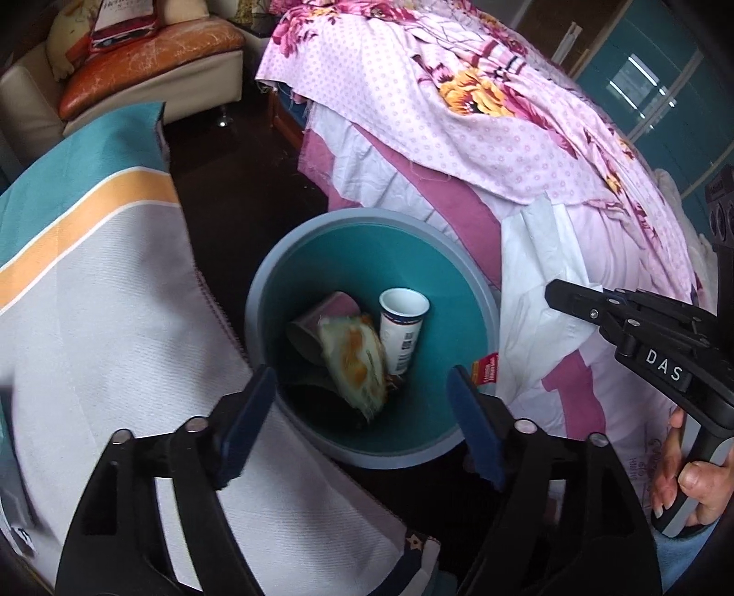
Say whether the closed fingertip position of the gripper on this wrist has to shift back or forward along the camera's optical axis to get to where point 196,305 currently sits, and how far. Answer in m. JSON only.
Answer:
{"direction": "forward", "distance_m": 0.026}

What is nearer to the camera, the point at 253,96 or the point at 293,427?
the point at 293,427

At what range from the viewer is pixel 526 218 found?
0.147 meters

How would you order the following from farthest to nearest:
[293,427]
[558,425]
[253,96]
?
[253,96] > [558,425] > [293,427]

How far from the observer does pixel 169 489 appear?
0.327 ft

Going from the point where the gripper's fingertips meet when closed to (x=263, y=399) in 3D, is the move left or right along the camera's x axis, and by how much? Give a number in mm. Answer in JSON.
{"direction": "left", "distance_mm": 34}

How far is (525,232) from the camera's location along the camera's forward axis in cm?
15.6

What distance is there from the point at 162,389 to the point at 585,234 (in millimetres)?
351

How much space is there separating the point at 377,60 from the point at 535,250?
0.302 meters

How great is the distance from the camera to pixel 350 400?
30.2cm

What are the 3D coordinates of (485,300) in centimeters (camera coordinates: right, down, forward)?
(12.7, 0.2, 26.5)

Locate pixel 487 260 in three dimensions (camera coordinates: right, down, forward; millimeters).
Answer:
(146, -43, 294)

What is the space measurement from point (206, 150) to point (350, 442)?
1.071 meters

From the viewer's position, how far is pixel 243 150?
2.854ft

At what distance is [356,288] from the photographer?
380 millimetres

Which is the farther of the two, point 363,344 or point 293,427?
point 363,344

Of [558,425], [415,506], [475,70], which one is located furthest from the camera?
[415,506]

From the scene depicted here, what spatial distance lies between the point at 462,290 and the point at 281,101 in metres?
0.577

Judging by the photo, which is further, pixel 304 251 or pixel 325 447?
pixel 304 251

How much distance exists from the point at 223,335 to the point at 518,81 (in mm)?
390

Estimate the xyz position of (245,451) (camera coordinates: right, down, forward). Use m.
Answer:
(-0.035, 0.048, 0.074)

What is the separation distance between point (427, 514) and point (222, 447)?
0.599 metres

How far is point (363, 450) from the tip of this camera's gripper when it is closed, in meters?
0.101

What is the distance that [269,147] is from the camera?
893 millimetres

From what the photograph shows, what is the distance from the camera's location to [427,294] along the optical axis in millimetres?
341

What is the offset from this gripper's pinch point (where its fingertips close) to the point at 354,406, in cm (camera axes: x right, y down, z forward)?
(-0.5, 9.0, 17.6)

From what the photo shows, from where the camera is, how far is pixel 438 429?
0.230m
